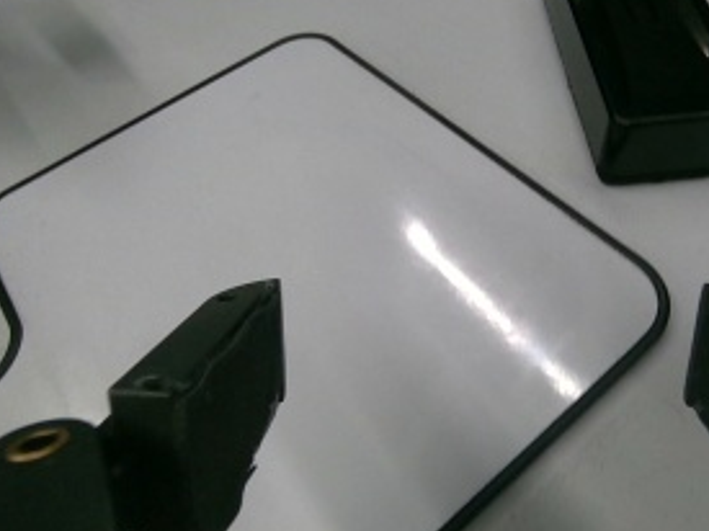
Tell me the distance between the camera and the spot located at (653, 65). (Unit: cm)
17.5 cm
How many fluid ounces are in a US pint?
16 fluid ounces
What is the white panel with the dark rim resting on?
A pale, light grey surface
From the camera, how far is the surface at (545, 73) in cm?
22.3 cm
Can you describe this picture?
A close view of a shiny white panel with rounded corners and a dark rim on a pale surface, with dark gripper parts at the lower left and a black object at the upper right.
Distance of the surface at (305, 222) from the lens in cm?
19.8 cm
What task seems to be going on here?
A gripper is being held over a white panel with a dark rim, but the exact task isn't clear.
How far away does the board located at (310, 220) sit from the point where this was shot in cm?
19.8 cm
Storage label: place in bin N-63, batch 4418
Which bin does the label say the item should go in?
N-63
